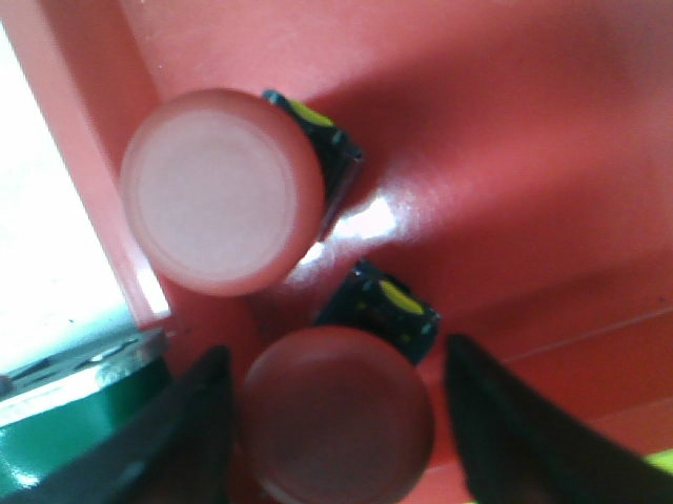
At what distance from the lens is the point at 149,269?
5.77 inches

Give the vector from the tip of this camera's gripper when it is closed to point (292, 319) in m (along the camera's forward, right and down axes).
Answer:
(0.059, -0.017, -0.005)

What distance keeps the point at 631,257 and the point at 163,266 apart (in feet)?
0.441

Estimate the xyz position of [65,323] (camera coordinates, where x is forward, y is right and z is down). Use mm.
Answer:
(192, -99, 31)

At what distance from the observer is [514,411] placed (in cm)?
8.2

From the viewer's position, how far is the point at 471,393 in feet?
0.314

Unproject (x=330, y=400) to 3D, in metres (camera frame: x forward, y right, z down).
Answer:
(0.095, 0.000, 0.029)

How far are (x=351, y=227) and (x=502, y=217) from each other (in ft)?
0.155

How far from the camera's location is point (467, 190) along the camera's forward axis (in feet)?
0.534

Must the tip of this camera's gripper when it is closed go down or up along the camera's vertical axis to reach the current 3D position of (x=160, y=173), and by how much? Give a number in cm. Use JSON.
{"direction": "up", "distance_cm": 4.4}

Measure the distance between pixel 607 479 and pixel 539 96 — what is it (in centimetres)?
12.1

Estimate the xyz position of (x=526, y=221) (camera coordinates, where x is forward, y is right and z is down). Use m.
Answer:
(0.161, 0.060, -0.006)

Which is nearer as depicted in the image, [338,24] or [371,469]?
[371,469]

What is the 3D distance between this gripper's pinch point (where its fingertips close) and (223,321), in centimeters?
5.8

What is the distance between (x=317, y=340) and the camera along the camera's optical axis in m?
0.096

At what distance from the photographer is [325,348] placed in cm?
9.5

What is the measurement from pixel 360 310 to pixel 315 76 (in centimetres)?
7.9

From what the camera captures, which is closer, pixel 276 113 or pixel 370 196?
pixel 276 113

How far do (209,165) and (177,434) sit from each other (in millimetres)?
45

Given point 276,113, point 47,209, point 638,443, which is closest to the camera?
point 276,113

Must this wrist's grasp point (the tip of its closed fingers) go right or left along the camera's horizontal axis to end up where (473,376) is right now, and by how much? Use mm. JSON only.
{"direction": "right", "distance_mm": 22}

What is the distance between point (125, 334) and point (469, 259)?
12.4 centimetres

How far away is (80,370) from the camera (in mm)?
116

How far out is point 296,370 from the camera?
3.77 inches

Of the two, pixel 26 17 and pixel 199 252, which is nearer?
pixel 199 252

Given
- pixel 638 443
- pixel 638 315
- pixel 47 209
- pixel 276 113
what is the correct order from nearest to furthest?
pixel 276 113 < pixel 638 443 < pixel 638 315 < pixel 47 209

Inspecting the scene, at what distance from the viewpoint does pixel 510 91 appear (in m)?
0.158
